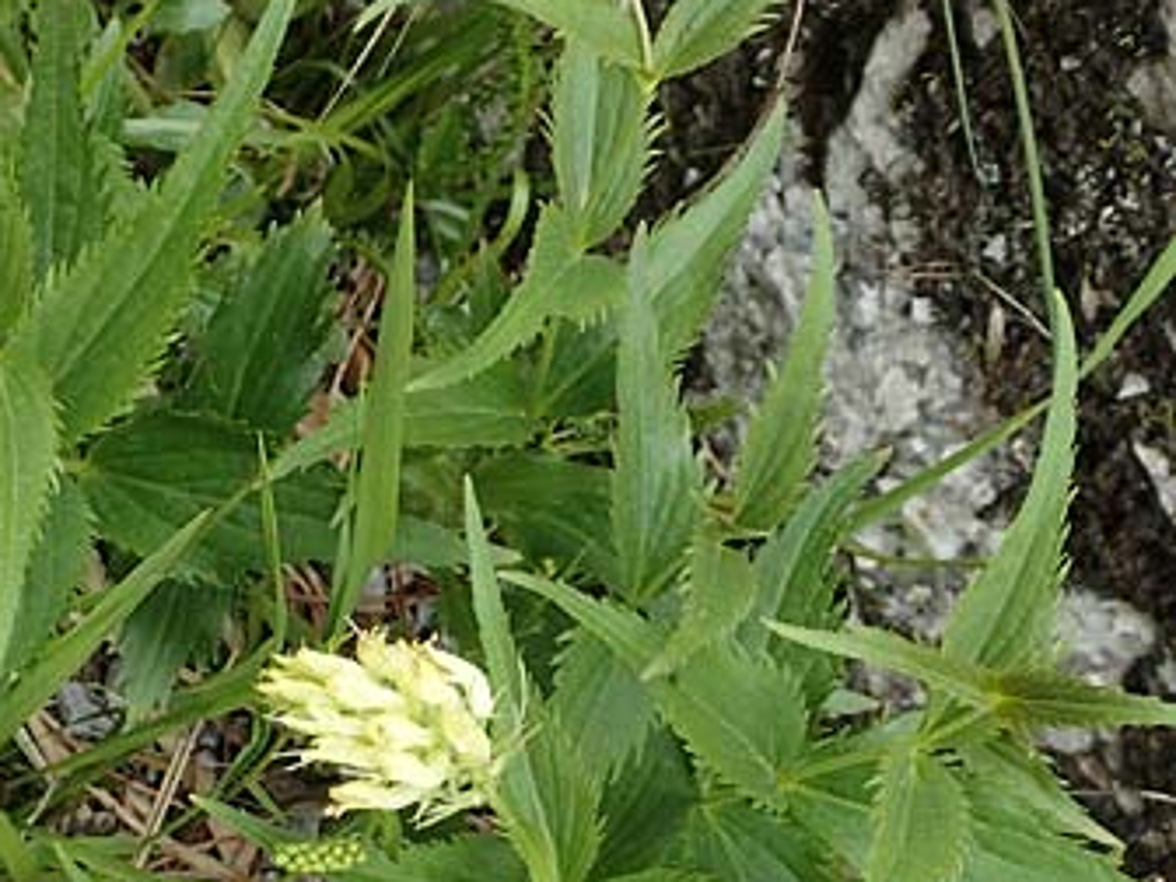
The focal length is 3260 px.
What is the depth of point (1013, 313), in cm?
59.9
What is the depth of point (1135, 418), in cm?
59.2
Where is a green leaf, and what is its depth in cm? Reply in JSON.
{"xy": [152, 253], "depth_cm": 43.7}
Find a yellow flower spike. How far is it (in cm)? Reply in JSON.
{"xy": [390, 722], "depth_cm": 40.7}
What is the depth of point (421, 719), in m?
0.410
